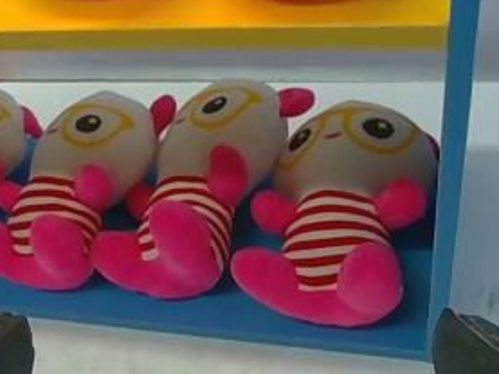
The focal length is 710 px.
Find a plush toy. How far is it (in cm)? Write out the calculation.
Position in the image: (94, 155)
Endpoints: (11, 279), (114, 93)
Size in the image = √((114 - 11)² + (279 - 93)²) = 213 px
Real size ≈ 17.2 cm
Depth = focal length × real size / size in the image = 710 × 17.2 / 213 = 57.3 cm
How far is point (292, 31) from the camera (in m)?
0.306
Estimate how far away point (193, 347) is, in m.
0.532
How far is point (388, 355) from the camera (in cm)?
49.8
